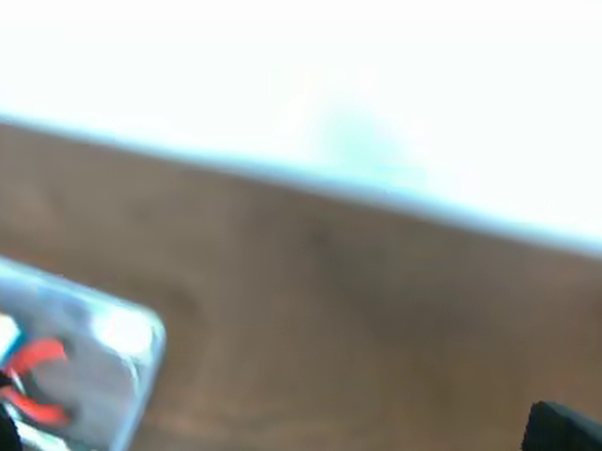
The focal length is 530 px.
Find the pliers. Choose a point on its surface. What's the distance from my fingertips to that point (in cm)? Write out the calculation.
Where the fingertips would meet: pixel (265, 445), depth: about 9.5 cm
Pliers: pixel (38, 352), depth: about 55.3 cm
Ahead = object depth - fingertip depth = 55.3 - 9.5 = 45.8 cm
Right of the fingertips: about -24.0 cm
Down from the fingertips: about 7.1 cm
Straight-line distance = sqrt(ahead^2 + right^2 + down^2) = sqrt(45.8^2 + (-24.0)^2 + 7.1^2) = 52.2 cm
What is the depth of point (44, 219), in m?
0.633
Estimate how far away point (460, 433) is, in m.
0.583
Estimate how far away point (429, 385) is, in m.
0.606
